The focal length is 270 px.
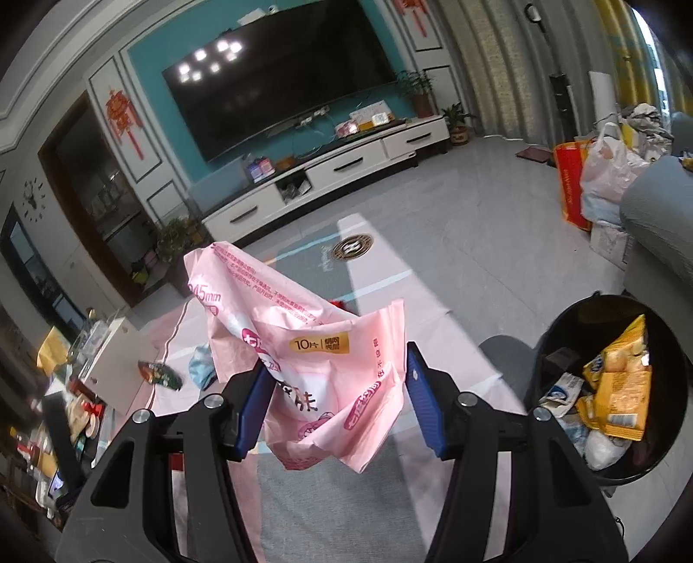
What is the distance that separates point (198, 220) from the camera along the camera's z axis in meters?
1.804

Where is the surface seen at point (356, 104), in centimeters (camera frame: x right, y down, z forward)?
(10.4, -143.6, 181.9)

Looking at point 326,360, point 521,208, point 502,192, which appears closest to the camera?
point 326,360

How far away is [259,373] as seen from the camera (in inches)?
3.67

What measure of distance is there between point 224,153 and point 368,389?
7.140 feet

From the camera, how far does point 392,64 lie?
167.6 centimetres

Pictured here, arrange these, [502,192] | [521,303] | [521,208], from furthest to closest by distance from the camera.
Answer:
[502,192], [521,208], [521,303]

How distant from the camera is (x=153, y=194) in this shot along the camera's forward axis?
1.769m

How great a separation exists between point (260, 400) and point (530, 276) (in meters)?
0.959

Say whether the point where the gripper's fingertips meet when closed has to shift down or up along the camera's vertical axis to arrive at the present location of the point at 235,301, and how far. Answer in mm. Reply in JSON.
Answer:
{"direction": "up", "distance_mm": 28}

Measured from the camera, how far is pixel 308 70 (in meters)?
1.572

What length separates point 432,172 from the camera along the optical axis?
68.52 inches

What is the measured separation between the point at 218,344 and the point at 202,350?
0.294 metres

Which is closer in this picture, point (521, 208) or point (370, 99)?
point (521, 208)

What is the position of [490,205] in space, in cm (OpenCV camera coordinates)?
(75.0, -38.6, 117.1)

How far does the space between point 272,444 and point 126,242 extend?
12.425ft

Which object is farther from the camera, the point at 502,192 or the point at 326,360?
the point at 502,192

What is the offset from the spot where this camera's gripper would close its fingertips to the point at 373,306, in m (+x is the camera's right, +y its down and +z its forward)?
(0.040, -0.003, 0.233)

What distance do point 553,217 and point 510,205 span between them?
24.5cm

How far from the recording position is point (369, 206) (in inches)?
64.95

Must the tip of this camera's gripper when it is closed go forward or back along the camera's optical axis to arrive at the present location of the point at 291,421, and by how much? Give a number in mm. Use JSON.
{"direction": "back", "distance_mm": 23}

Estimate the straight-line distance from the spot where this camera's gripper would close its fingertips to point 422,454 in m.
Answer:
0.150

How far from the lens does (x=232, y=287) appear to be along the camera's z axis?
115mm

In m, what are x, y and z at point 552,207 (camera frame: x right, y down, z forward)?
(1.015, -0.358, 0.965)

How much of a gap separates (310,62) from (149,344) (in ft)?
6.973

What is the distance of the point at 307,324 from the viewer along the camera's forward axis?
117 mm

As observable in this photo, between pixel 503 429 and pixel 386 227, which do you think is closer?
pixel 503 429
